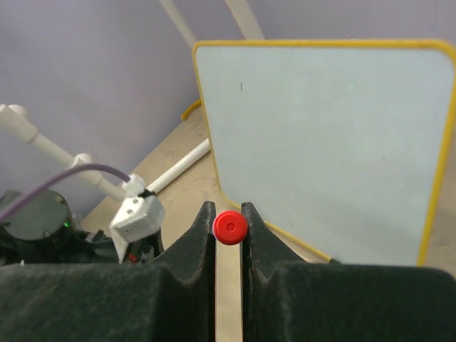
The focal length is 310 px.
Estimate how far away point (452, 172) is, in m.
0.436
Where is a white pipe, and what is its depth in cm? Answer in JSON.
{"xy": [201, 149], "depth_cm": 70.4}
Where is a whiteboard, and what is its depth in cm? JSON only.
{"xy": [330, 112], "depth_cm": 31.5}
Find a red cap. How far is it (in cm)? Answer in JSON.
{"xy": [230, 224], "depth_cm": 10.6}
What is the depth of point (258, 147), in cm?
43.1
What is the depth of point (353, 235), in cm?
36.5
